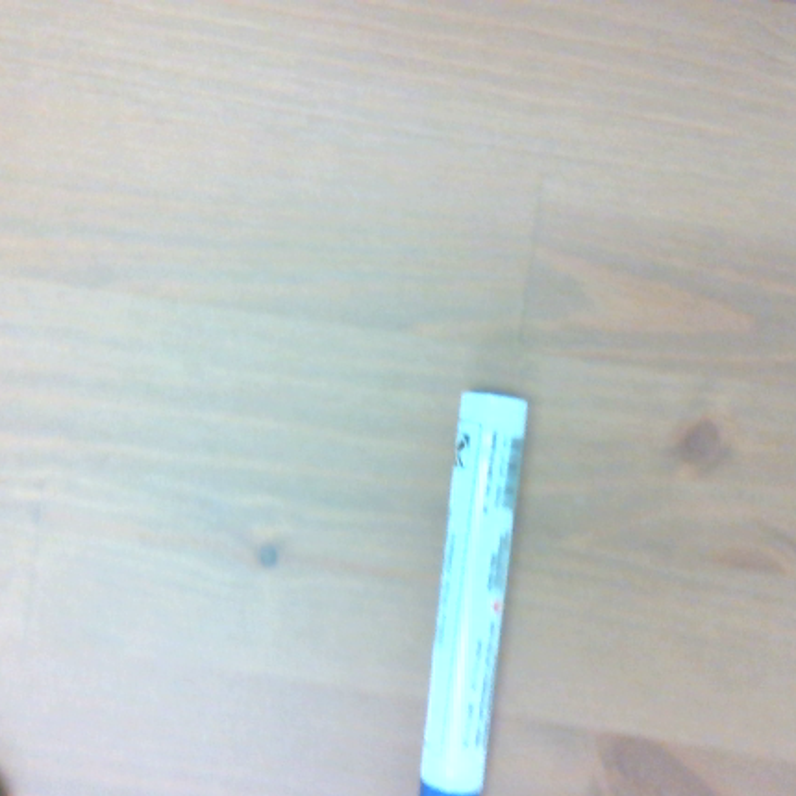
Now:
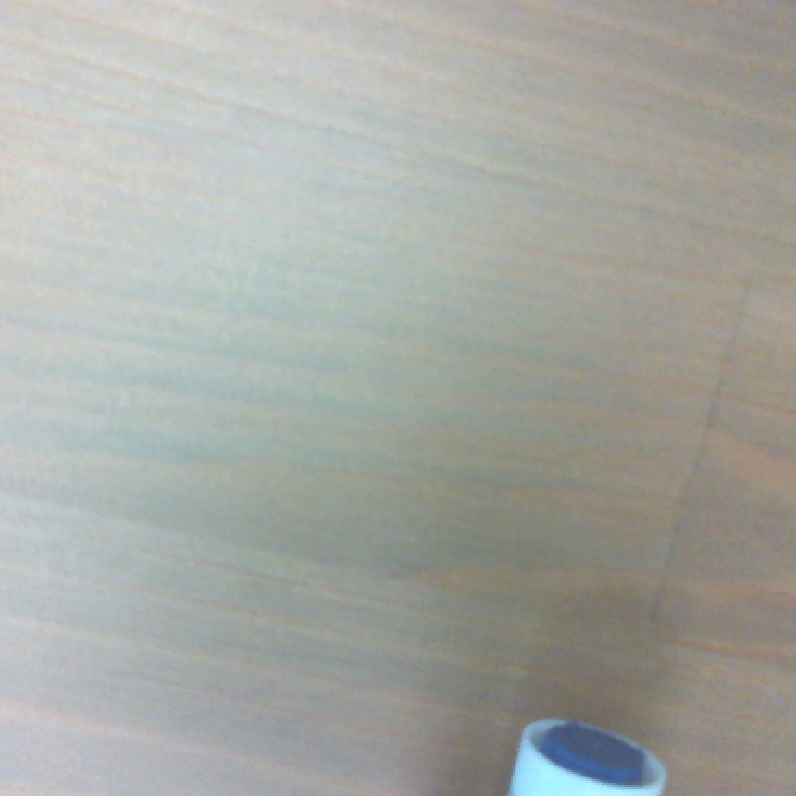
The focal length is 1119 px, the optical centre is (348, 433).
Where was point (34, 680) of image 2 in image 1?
[222, 402]
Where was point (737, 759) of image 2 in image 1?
[569, 409]
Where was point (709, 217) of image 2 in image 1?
[521, 147]
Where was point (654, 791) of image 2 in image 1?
[523, 404]
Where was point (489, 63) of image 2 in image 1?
[414, 88]
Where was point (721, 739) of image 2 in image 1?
[559, 399]
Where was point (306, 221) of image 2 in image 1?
[337, 166]
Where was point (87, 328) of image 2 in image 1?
[239, 225]
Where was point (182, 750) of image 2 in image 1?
[297, 432]
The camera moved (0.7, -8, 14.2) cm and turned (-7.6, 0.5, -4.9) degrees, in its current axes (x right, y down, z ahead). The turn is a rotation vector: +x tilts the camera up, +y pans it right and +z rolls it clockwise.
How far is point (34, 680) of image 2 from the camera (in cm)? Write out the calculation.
Match in image 1: (222, 402)
Lens distortion: small
With the camera's turn undone = (222, 402) rotated by (7.6, -0.5, 4.9) degrees = (220, 241)
Parallax in y = 241 − 680 = -439 px
Pixels from centre = 241 − 433 = -192 px
Depth = (focal length × move down − pixels from centre × move ahead) / parallax = (1119 × (-8) − (-192) × 14.2) / (-439) = (-8952 − (-2726.4)) / (-439) = -6225.6 / (-439) = 14.2 cm
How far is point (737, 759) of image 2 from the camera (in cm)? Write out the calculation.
Match in image 1: (569, 409)
Lens distortion: small
With the camera's turn undone = (569, 409) rotated by (7.6, -0.5, 4.9) degrees = (569, 278)
Parallax in y = 278 − 759 = -481 px
Pixels from centre = 278 − 433 = -155 px
Depth = (focal length × move down − pixels from centre × move ahead) / parallax = (1119 × (-8) − (-155) × 14.2) / (-481) = (-8952 − (-2201)) / (-481) = -6751 / (-481) = 14.0 cm
